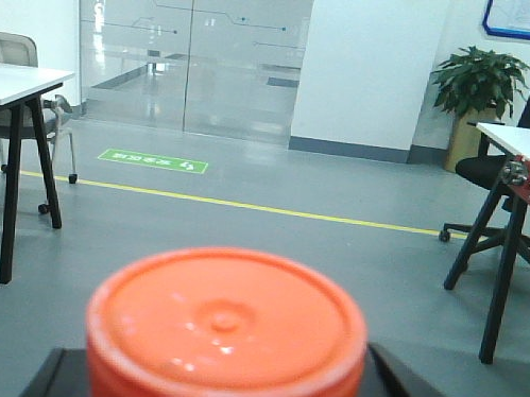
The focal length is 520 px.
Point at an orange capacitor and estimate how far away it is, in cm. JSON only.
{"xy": [226, 362], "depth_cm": 7.4}
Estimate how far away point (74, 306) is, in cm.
201.3
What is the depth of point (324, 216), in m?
3.076
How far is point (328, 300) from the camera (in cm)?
8.8
